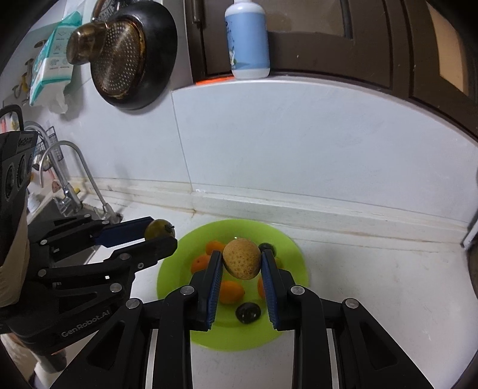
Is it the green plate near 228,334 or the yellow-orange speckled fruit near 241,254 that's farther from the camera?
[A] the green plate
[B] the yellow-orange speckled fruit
[A] the green plate
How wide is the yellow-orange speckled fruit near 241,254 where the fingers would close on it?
0.024 metres.
